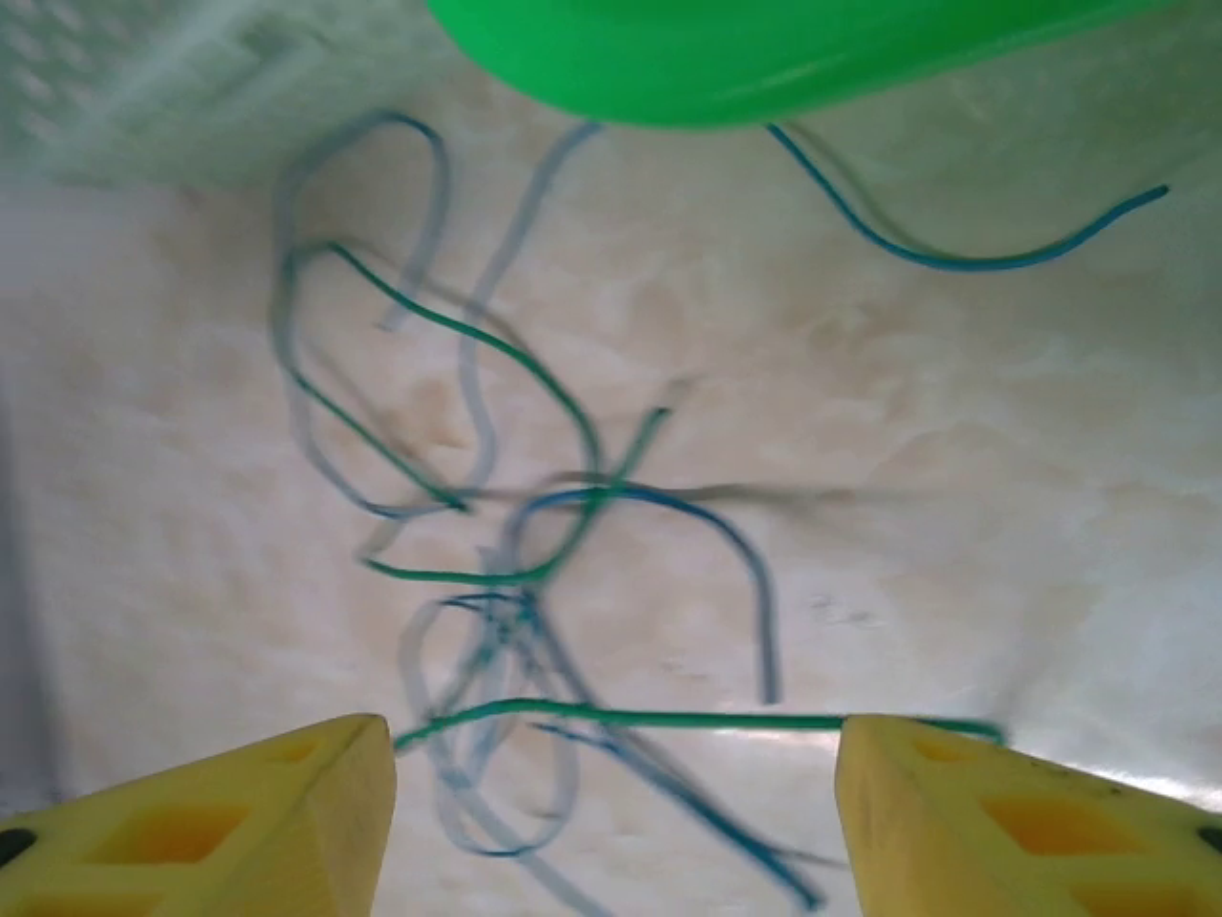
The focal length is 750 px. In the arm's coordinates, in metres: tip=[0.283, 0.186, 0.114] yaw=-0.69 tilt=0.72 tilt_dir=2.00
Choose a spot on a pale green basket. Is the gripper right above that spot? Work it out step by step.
Pale green basket: pixel (121, 90)
Where the gripper would land: (893, 560)
Offset right in the image ≈ -0.184 m
Offset up in the image ≈ 0.118 m
Image right, in the arm's axes = (cos(yaw), sin(yaw)) = (cos(-0.69), sin(-0.69)) = (0.771, -0.637)
Image up, in the arm's axes = (-sin(yaw), cos(yaw)) = (0.637, 0.771)
Move = offset right × image right + offset up × image up = -0.184 × (0.771, -0.637) + 0.118 × (0.637, 0.771) = (-0.067, 0.208) m
Goal = tip + move = (0.283, 0.186) + (-0.067, 0.208) = (0.216, 0.394) m
Length of the move = √((-0.067)² + 0.208²) = 0.219 m
Lined up (within 0.02 m)? 0.219 ≥ 0.02, so no
